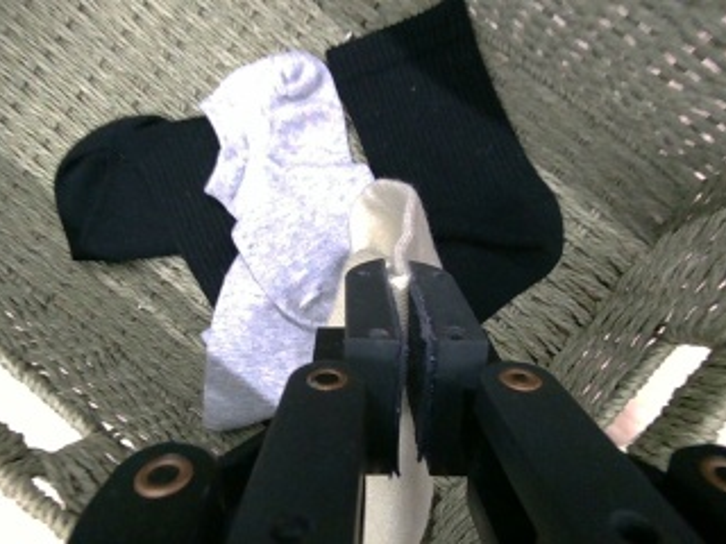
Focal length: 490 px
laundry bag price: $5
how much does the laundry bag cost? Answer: The laundry bag costs $5.
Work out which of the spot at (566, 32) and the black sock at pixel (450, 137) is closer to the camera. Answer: The spot at (566, 32).
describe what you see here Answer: A black gripper is pinching a cream-coloured piece of fabric above grey and black socks in a woven basket.
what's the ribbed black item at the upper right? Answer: a black sock
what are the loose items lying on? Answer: the inside of a woven basket
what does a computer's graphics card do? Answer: It renders images and video for output to a display.
